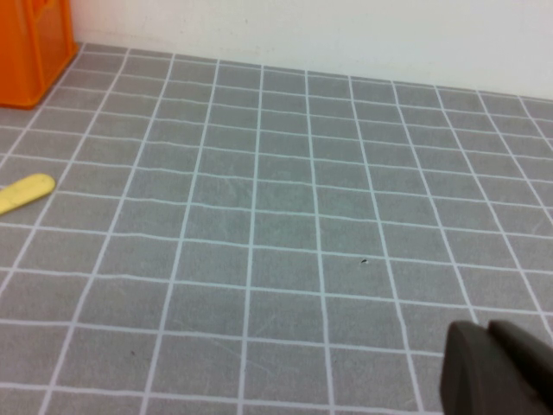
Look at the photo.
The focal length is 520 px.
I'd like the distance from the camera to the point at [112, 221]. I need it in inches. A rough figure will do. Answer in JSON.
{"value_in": 16}

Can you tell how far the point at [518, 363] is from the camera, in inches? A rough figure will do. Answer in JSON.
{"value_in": 4}

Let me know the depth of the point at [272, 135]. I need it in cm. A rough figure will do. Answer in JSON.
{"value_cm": 52}

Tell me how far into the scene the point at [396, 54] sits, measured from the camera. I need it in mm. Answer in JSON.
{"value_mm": 636}

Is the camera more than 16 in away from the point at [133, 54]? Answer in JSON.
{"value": true}

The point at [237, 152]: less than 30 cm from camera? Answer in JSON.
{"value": false}

